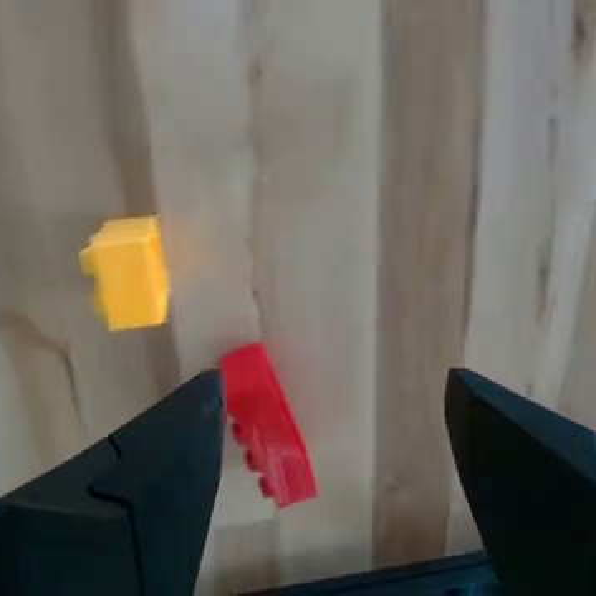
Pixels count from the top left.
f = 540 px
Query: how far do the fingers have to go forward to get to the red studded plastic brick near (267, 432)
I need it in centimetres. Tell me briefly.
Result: 9 cm along the approach axis.
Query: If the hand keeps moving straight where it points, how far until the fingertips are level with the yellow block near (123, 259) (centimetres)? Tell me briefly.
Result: Looks like 8 cm.
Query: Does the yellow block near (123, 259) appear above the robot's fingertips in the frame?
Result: Yes.
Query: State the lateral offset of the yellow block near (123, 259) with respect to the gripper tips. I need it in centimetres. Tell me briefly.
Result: 7 cm left.
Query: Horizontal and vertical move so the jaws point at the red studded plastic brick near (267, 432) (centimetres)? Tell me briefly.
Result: The move is 2 cm left and 7 cm down.
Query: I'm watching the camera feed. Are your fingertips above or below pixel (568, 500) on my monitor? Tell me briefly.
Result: In the image, the fingertips are above pixel (568, 500).
